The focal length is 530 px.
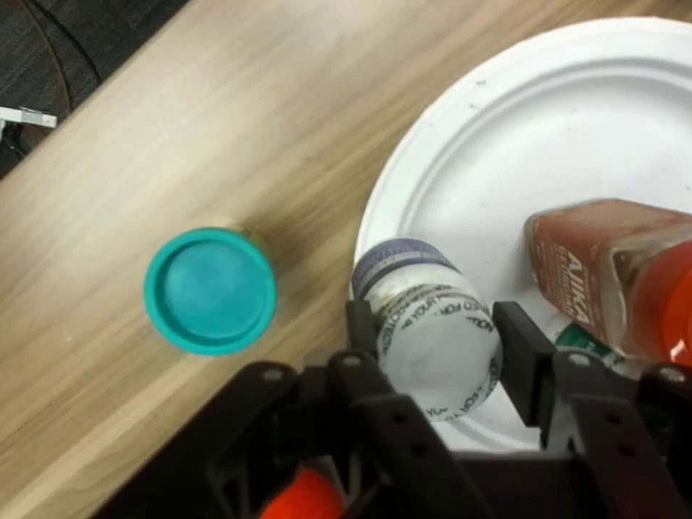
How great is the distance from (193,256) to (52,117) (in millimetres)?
1261

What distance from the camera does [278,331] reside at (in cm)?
26.2

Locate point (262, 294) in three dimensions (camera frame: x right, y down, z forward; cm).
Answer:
(-3.3, 1.4, 20.4)

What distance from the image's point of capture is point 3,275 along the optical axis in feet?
0.832

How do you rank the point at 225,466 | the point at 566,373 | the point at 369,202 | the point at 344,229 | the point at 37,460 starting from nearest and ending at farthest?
the point at 225,466 → the point at 566,373 → the point at 369,202 → the point at 344,229 → the point at 37,460

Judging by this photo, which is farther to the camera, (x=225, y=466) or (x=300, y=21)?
(x=300, y=21)

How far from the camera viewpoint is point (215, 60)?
23.4cm

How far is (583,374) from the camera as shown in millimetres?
120

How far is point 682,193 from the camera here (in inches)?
9.81

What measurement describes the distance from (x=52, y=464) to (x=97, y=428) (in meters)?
0.033

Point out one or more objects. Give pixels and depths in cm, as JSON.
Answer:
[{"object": "blue-purple label", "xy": [401, 259], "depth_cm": 18.8}]

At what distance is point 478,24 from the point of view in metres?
0.232

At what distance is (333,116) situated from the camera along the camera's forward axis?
240 mm

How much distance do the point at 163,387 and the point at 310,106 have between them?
0.157 m

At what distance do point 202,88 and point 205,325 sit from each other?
4.21 inches

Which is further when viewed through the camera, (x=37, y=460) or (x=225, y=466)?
(x=37, y=460)

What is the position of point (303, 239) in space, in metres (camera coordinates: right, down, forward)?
(-0.021, -0.009, 0.252)

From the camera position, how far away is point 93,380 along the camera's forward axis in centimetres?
26.6
